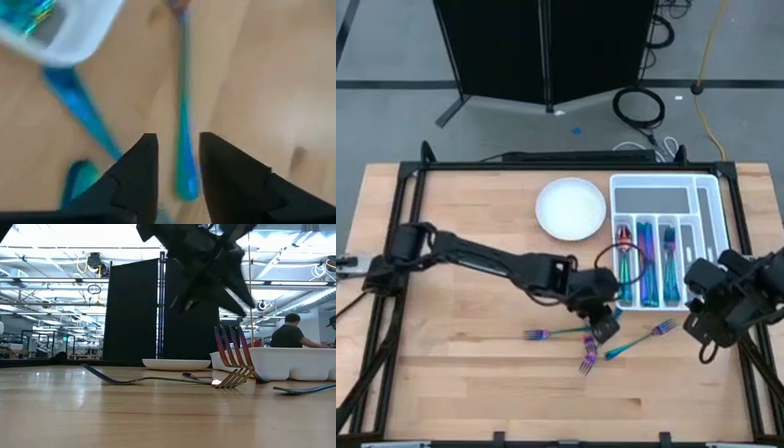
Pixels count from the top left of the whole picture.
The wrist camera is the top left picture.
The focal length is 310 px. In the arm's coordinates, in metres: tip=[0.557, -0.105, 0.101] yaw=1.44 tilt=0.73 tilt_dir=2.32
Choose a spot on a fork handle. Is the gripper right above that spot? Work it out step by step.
Fork handle: pixel (183, 110)
Spot straight below the gripper: (91, 151)
Gap right in the picture: about 0.066 m
Gap up in the picture: about 0.029 m
Picture right, in the arm's axes = (cos(yaw), sin(yaw)) = (cos(1.44), sin(1.44)) = (0.130, 0.991)
Picture up, in the arm's axes = (-sin(yaw), cos(yaw)) = (-0.991, 0.130)
Move = gap right * picture right + gap up * picture up = 0.066 * (0.130, 0.991) + 0.029 * (-0.991, 0.130) = (-0.020, 0.069) m
Goal = tip + move = (0.557, -0.105) + (-0.020, 0.069) = (0.537, -0.036) m
Length of the move = sqrt((-0.020)^2 + 0.069^2) = 0.072 m
Lined up (within 0.02 m)? 0.072 >= 0.02, so no
